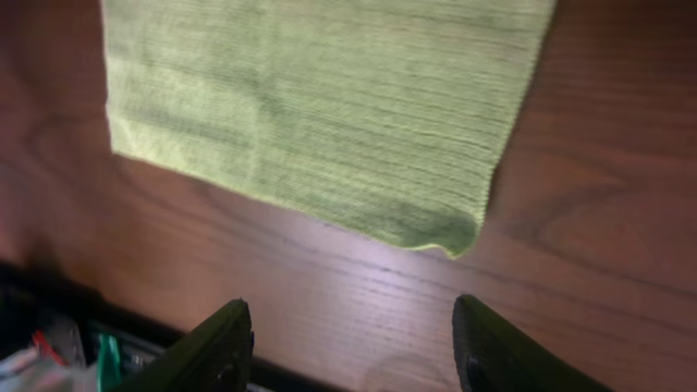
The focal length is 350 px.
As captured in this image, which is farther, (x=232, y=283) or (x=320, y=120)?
(x=232, y=283)

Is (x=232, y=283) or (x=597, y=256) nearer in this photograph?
(x=597, y=256)

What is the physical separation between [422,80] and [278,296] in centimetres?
19.7

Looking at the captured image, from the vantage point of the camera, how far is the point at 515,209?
20.3cm

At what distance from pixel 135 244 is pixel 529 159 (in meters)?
0.336

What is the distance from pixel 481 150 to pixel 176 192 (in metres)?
0.237

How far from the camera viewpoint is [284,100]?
0.767 ft

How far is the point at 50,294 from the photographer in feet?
1.277

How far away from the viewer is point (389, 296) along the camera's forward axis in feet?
0.819

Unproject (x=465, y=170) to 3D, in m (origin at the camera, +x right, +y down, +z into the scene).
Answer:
(0.070, -0.014, 0.206)

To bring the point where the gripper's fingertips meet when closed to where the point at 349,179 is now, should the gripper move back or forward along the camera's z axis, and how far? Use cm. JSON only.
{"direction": "forward", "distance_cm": 13.9}

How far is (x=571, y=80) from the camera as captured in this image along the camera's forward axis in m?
0.176

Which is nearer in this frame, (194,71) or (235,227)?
(194,71)

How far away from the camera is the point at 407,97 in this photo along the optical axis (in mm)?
206

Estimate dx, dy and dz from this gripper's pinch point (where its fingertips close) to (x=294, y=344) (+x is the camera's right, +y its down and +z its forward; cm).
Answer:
(-4.2, 9.1, 20.1)

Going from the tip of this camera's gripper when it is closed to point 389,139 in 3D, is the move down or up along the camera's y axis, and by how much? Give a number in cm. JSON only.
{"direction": "up", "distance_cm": 6.8}

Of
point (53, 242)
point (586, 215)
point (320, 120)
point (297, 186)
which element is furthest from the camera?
point (53, 242)

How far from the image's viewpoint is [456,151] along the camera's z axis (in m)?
0.205

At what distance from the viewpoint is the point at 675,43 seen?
15.8 cm

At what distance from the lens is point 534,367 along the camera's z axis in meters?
0.060

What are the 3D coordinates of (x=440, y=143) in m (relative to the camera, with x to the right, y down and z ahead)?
(0.056, -0.030, 0.207)

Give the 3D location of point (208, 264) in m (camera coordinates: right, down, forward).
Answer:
(-0.118, 0.060, 0.304)

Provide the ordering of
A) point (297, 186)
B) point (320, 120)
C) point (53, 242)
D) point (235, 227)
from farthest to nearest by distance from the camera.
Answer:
point (53, 242), point (235, 227), point (297, 186), point (320, 120)

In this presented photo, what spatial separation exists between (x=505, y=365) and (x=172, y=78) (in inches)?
10.96

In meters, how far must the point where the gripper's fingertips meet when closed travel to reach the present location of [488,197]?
0.143

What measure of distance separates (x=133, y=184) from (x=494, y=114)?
0.294 m

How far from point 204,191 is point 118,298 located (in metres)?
0.188
